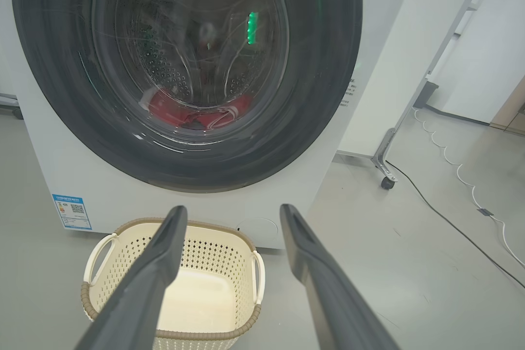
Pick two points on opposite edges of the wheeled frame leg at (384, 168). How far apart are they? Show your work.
Physical size ≈ 24.8 cm
Endpoints: (383, 138), (385, 189)
Size in the image = √((385 - 383)² + (189 - 138)²) = 51 px
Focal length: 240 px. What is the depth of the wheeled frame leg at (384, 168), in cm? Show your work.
Depth = focal length · physical size / size in the image = 240 · 24.8 / 51 = 116.7 cm
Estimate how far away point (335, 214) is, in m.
0.868
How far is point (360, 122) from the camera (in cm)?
106.7
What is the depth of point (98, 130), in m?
0.401
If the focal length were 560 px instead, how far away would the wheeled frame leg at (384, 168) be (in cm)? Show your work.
Depth = focal length · physical size / size in the image = 560 · 24.8 / 51 = 272.3 cm
